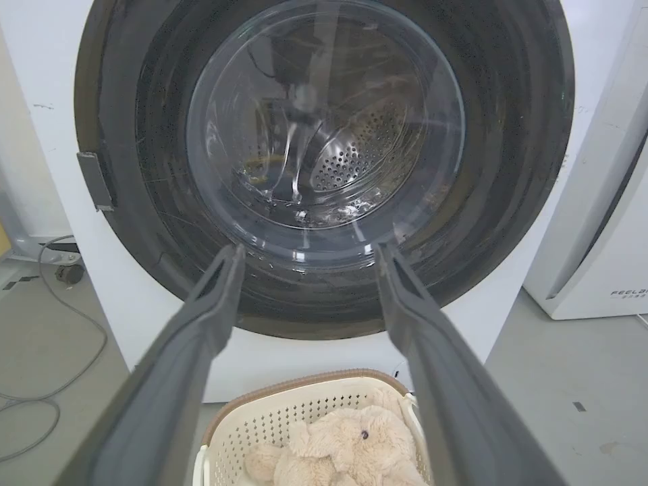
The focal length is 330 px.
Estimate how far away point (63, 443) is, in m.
0.551
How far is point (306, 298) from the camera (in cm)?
43.5
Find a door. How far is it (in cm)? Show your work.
Location: (493, 169)
Edge pixels: (96, 170), (558, 170)
Size in pixels = 558 − 96 = 462 px
Real size ≈ 47.7 cm
Distance = focal length × real size / size in pixels = 330 × 47.7 / 462 = 34.1 cm
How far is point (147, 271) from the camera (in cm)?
39.2
